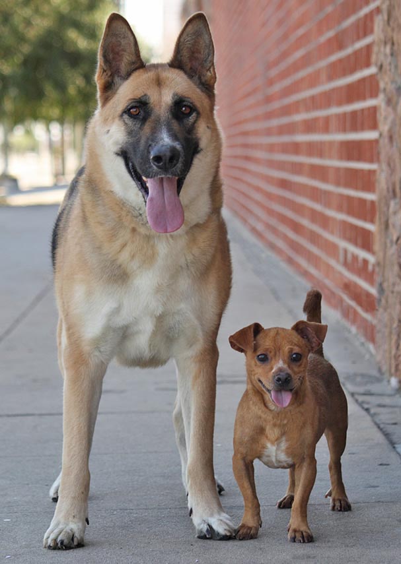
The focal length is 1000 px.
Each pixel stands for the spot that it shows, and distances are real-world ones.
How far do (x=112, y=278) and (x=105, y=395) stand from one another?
222 cm

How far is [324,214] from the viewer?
880 centimetres

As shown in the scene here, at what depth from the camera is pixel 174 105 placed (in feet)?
13.6

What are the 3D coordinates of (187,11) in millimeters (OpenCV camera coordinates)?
(-474, -9719, 35969)

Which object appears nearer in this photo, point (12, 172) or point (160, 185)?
point (160, 185)

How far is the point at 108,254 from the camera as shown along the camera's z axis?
13.6ft

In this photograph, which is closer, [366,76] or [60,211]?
[60,211]

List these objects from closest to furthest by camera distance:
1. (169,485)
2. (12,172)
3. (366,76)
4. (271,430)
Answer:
1. (271,430)
2. (169,485)
3. (366,76)
4. (12,172)

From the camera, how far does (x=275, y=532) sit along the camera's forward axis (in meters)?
3.85

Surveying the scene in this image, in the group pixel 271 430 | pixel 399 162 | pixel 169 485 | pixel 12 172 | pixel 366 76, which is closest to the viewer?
pixel 271 430

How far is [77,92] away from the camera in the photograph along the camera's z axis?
1299 inches

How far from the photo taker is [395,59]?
583cm

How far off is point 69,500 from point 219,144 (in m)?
1.64

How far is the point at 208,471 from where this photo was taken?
4125mm

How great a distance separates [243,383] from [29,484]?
209 centimetres

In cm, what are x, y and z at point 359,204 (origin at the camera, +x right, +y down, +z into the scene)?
(114, -55, 719)

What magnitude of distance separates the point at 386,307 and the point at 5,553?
3.16 metres

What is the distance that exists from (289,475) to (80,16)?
3028cm

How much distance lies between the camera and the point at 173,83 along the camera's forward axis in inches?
166

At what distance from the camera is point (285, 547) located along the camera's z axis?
367cm

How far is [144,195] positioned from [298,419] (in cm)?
114

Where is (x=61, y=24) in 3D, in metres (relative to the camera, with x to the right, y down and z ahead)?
(-4.49, -8.32, 32.28)

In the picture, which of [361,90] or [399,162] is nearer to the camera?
[399,162]
